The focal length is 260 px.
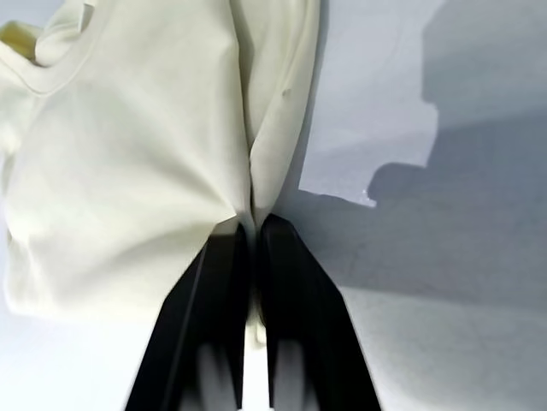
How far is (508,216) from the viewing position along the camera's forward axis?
6.4 centimetres

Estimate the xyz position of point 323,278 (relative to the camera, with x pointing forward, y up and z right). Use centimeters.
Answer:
(6.4, -1.5, 1.2)

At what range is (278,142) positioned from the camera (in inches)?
3.35

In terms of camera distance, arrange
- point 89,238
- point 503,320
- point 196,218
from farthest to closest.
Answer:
point 89,238 > point 196,218 > point 503,320

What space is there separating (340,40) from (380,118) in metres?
0.029

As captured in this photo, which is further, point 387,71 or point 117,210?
point 117,210

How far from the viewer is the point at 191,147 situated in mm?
101

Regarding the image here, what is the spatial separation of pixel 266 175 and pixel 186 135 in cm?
4.0

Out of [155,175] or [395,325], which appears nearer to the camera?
[395,325]

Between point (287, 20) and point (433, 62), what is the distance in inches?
1.86

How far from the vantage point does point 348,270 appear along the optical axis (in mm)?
84

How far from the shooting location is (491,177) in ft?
0.216

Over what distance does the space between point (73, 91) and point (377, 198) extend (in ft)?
0.637

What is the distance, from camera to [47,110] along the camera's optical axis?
0.177 metres

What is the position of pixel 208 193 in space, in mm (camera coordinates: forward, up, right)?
(97, 9, -25)

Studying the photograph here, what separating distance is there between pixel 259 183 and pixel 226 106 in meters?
0.030

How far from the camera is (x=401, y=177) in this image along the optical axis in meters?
0.076

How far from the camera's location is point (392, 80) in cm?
7.8

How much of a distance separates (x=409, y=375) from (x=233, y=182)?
0.261 ft

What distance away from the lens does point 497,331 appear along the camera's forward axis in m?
0.065

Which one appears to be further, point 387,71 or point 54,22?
point 54,22

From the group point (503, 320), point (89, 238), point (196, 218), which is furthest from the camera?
point (89, 238)

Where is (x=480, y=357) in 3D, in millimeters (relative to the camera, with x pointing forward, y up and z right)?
(67, -36, 54)
